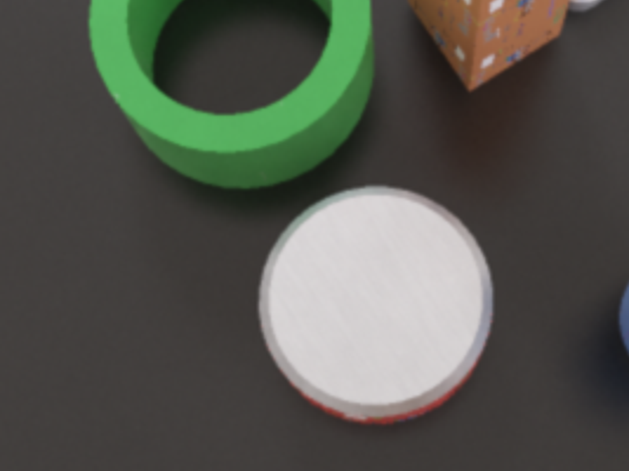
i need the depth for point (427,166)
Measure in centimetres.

Depth: 52 cm.

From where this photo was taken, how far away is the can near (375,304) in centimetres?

It's roughly 47 cm from the lens.

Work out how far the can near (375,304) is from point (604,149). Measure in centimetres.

About 12 cm, straight-line.

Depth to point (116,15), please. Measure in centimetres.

Roughly 49 cm from the viewpoint.

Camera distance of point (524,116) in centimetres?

The camera is 52 cm from point (524,116).

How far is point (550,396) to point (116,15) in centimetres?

roughly 22 cm

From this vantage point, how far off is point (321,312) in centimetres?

Somewhere near 47 cm.

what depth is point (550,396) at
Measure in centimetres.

49 cm, roughly.

